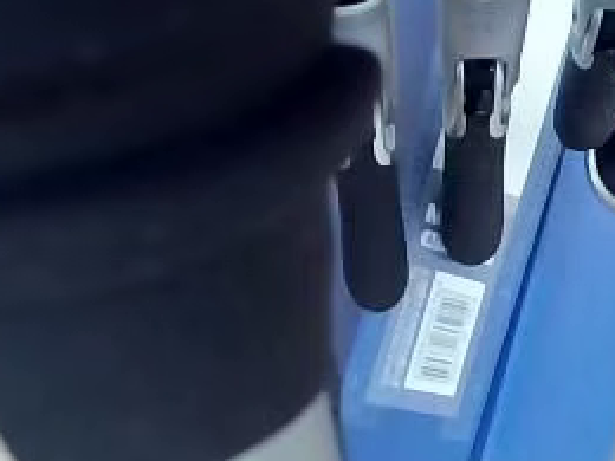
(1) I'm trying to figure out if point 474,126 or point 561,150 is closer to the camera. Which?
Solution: Point 474,126
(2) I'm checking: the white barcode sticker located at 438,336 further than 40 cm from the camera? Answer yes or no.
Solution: No
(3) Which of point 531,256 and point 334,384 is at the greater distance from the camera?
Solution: Point 531,256
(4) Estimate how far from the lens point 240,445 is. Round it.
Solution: 6 cm
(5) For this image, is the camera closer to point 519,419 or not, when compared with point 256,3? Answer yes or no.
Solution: No
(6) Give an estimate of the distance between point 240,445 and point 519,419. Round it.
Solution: 13 cm
